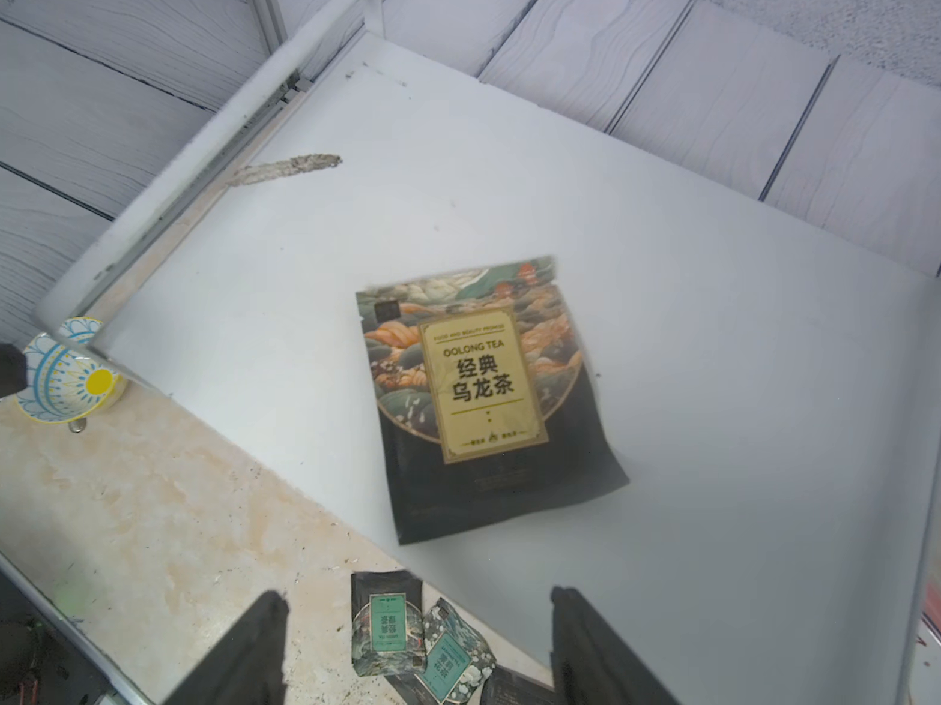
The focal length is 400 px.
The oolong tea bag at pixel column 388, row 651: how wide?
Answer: ~7.2 cm
